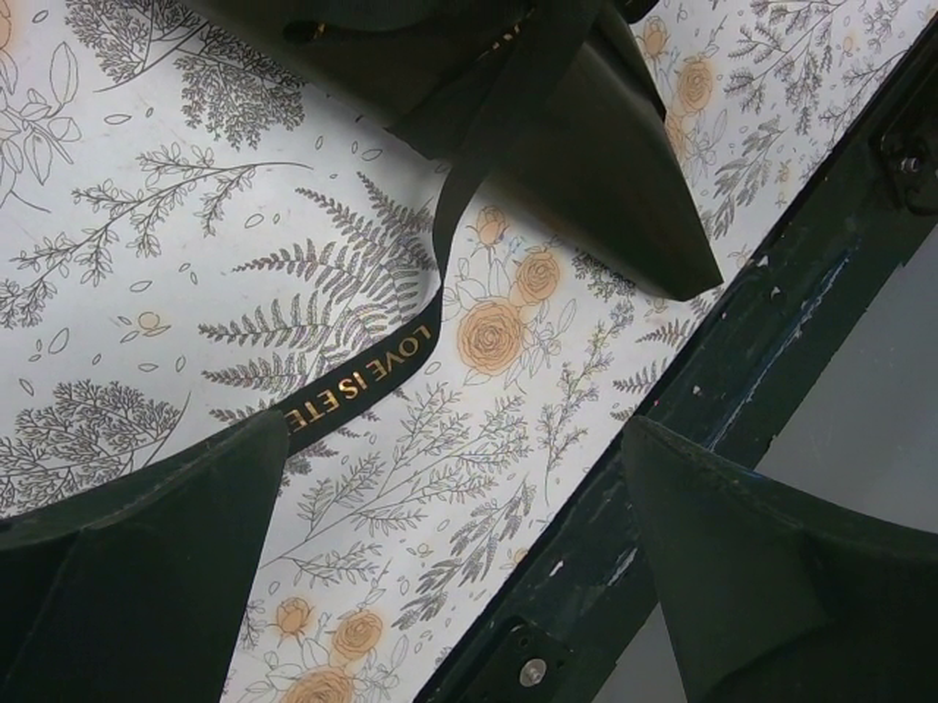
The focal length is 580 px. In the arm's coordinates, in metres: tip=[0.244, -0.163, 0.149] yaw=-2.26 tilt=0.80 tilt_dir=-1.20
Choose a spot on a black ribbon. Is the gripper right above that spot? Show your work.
Black ribbon: at (559, 25)
Going straight down, the gripper lands at: (327, 344)
Error right in the picture ≈ 0.063 m
Error up in the picture ≈ 0.119 m
Picture right, in the arm's axes = (cos(yaw), sin(yaw)) = (cos(-2.26), sin(-2.26)) = (-0.636, -0.772)
Picture up, in the arm's axes = (-sin(yaw), cos(yaw)) = (0.772, -0.636)
Move = error right × picture right + error up × picture up = 0.063 × (-0.636, -0.772) + 0.119 × (0.772, -0.636) = (0.052, -0.124) m
Goal = tip + move = (0.244, -0.163) + (0.052, -0.124) = (0.296, -0.287) m
Length of the move = √(0.052² + (-0.124)²) = 0.134 m
Lined up (within 0.02 m)? 0.134 ≥ 0.02, so no
